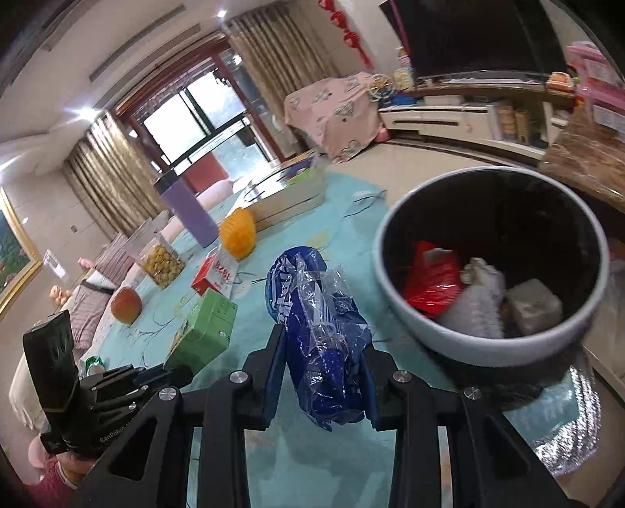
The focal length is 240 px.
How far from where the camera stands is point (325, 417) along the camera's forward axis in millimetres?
78

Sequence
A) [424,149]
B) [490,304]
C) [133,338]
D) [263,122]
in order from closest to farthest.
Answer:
[490,304] → [133,338] → [424,149] → [263,122]

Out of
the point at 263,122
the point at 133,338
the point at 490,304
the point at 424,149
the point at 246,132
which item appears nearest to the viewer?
the point at 490,304

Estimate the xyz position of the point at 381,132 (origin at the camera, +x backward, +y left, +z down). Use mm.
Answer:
(-1687, -532, -964)

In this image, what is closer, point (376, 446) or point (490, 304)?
point (376, 446)

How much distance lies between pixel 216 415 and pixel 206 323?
0.10m

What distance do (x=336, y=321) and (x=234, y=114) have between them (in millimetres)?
3446

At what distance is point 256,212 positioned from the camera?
0.36m

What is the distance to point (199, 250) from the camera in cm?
47.3

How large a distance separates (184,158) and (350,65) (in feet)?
7.87

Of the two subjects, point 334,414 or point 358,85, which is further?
point 358,85

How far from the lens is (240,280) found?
287 mm

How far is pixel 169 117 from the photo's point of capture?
2.46 metres

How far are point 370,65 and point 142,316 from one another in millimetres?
2434

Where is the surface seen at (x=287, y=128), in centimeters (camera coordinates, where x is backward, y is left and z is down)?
(-231.0, 26.8, -132.2)

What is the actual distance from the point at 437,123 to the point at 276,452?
158.2 centimetres

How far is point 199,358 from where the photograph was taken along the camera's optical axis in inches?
5.68

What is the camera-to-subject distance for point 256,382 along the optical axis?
72mm

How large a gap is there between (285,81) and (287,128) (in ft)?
1.81

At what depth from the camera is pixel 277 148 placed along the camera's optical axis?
97.69 inches

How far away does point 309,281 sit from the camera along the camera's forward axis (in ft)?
0.40

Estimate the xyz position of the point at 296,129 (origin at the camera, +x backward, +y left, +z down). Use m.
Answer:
(-2.284, 0.166, -1.294)

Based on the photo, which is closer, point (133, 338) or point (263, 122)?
point (133, 338)
